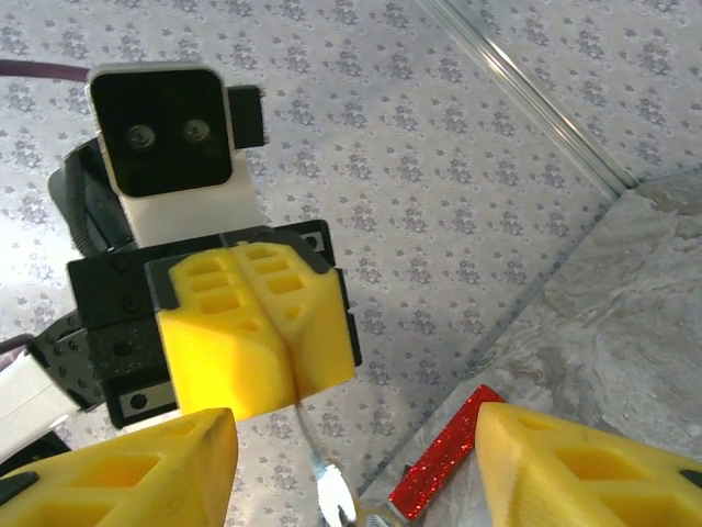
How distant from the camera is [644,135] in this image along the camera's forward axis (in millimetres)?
643

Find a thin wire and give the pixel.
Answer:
(310, 440)

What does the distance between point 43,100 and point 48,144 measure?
0.222 ft

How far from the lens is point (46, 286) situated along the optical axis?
2.138 feet

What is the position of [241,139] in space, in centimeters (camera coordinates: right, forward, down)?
(-4.3, 16.7, -4.8)

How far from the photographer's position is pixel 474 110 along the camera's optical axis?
73.4 cm

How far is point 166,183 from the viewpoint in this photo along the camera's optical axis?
157mm

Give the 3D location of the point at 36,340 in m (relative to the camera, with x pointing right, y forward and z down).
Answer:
(-0.195, 0.261, 0.047)

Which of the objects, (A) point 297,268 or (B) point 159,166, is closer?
(A) point 297,268

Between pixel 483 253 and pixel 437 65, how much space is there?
0.33m

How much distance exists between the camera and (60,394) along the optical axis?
0.888 ft

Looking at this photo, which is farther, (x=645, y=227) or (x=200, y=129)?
(x=645, y=227)

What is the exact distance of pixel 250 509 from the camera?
2.284ft

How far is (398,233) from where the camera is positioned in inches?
28.51

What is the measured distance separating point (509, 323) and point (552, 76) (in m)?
0.42

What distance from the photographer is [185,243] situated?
16.0 centimetres

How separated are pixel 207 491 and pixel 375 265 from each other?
647mm
